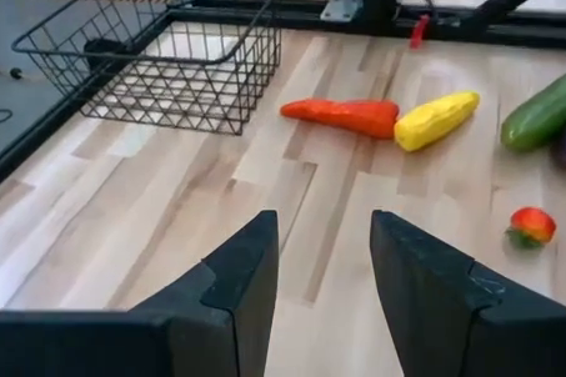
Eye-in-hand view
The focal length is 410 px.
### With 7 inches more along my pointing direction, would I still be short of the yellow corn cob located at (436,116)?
Yes.

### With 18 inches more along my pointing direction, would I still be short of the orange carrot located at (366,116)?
No.

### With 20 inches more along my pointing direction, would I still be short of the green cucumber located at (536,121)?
No.

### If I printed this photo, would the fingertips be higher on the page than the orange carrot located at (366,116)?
No.

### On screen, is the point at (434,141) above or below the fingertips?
Above.

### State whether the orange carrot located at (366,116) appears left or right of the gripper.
Right.

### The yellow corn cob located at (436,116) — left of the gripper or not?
No.

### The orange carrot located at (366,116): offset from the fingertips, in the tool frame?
Right by 76 millimetres, down by 57 millimetres, forward by 343 millimetres.

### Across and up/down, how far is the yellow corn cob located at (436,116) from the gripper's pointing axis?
Right by 146 millimetres, down by 52 millimetres.

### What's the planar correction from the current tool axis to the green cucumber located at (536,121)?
Right by 241 millimetres, down by 51 millimetres.

